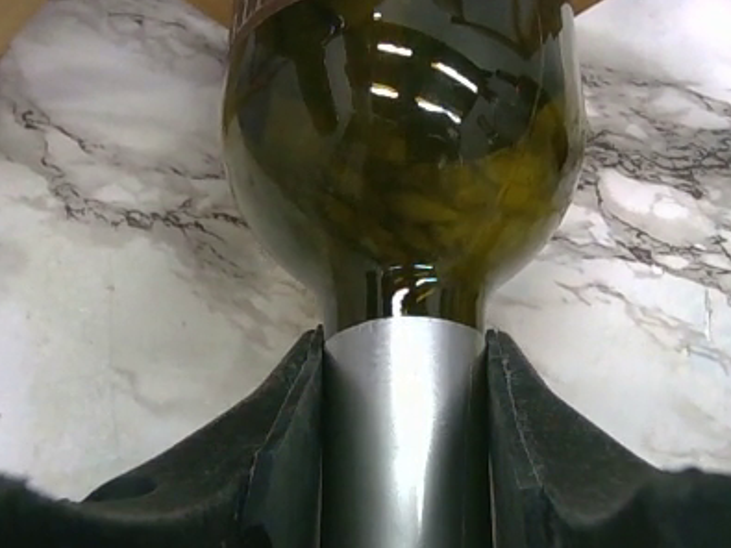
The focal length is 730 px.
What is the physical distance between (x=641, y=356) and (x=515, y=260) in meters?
0.08

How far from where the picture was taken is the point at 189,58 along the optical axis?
0.882 feet

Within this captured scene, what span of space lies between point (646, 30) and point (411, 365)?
0.21 meters

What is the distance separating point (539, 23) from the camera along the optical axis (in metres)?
0.15

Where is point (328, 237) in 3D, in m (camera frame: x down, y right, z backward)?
(-0.007, -0.007, -0.137)

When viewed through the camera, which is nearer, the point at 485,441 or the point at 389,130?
the point at 485,441

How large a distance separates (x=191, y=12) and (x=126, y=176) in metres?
0.08

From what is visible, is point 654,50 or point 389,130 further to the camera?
point 654,50

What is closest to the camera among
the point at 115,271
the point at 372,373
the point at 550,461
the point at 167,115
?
the point at 550,461

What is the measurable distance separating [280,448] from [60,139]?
0.635 ft

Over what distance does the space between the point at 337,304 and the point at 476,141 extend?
0.130ft

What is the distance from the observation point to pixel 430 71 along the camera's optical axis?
12.9 cm

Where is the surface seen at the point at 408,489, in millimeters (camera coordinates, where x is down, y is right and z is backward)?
(33, 7, -114)

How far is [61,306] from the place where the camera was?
0.706 ft

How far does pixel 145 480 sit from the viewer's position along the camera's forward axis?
83 millimetres

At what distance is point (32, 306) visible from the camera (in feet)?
0.71

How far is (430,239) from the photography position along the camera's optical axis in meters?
0.13

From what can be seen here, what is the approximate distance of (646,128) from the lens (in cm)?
24.4

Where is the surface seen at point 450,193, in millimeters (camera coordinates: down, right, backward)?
(-15, 16, -131)

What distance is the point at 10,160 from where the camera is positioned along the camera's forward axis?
245 millimetres

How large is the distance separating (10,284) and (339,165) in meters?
0.13

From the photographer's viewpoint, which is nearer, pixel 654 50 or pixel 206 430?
pixel 206 430

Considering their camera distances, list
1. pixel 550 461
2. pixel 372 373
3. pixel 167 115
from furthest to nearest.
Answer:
pixel 167 115, pixel 372 373, pixel 550 461
